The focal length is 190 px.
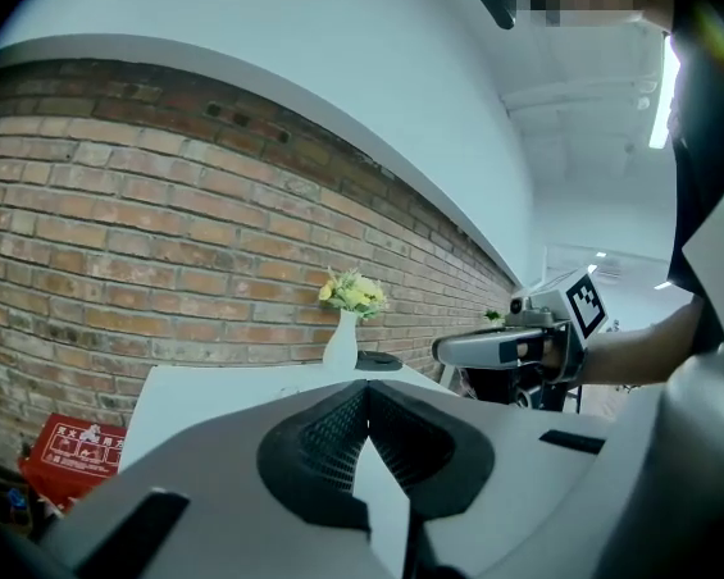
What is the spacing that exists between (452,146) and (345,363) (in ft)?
2.986

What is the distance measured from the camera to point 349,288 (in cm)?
54.4

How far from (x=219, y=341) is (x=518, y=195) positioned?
89.31 inches

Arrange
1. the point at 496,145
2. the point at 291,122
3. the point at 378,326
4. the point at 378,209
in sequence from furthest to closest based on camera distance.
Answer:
the point at 496,145 > the point at 378,326 > the point at 378,209 > the point at 291,122

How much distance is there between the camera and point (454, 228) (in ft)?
3.204

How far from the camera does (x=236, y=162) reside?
36.2cm

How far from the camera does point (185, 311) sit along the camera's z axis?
0.355 meters

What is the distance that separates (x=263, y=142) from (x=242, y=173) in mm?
99

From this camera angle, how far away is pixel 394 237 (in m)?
0.711

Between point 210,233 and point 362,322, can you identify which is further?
point 362,322

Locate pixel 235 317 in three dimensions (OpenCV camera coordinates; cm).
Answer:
(-31.5, 6.9, 43.0)

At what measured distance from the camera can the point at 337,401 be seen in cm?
8.5

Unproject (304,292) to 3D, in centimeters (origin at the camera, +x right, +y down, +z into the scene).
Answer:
(-16.4, 0.9, 53.6)

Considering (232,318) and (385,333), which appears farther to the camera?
(385,333)

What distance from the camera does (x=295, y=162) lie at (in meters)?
0.445

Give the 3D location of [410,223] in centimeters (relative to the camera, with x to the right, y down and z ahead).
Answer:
(19.9, -27.1, 75.5)

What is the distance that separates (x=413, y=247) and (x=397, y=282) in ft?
0.546

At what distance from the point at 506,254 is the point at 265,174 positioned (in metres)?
1.621

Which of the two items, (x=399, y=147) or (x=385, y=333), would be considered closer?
(x=399, y=147)

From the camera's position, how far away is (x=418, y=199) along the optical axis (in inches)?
29.89

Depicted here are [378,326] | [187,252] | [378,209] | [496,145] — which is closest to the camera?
[187,252]

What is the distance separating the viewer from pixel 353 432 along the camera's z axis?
89 millimetres

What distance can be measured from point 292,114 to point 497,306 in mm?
2322
